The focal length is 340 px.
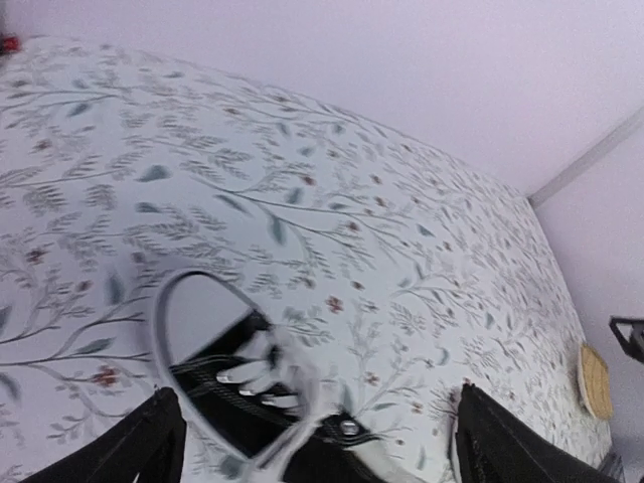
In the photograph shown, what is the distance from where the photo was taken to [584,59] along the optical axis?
1.591 feet

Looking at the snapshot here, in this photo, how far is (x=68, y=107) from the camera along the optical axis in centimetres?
27.4

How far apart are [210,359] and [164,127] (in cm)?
24.6

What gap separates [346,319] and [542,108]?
0.639m

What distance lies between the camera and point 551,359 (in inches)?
19.18

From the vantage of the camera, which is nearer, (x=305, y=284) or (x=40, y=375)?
(x=40, y=375)

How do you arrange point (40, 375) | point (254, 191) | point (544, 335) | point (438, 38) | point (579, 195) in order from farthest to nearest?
point (579, 195) → point (544, 335) → point (438, 38) → point (254, 191) → point (40, 375)

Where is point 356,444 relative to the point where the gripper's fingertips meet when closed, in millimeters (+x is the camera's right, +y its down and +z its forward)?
(31, 120, 155)

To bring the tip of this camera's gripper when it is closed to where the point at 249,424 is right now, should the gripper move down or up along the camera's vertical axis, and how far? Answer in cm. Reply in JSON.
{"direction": "down", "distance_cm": 7.5}

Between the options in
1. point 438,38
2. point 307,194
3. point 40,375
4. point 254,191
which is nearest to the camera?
point 40,375

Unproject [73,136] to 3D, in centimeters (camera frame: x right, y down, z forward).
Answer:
(-23.6, -9.7, 26.4)

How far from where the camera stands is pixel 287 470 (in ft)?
0.687

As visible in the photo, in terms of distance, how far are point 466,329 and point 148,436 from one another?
0.412 m

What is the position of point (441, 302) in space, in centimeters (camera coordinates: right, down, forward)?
(15.2, 8.1, 40.5)

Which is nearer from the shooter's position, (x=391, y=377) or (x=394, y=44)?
(x=391, y=377)

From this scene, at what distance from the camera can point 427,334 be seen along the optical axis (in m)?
0.363

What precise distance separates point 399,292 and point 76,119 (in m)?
0.395

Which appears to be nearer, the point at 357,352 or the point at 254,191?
the point at 357,352

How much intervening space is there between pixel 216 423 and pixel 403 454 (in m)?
0.181

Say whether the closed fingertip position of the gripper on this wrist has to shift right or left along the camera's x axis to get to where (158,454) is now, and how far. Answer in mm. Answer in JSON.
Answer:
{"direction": "left", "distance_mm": 46}

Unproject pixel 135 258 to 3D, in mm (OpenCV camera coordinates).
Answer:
(-146, 17, 246)

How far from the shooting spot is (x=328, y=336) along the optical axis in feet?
0.986

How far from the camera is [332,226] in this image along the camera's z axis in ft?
1.231

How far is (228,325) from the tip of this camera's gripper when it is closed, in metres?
0.159

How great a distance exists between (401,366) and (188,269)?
0.735 feet

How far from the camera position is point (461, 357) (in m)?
0.373

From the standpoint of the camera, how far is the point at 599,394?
49.9 cm
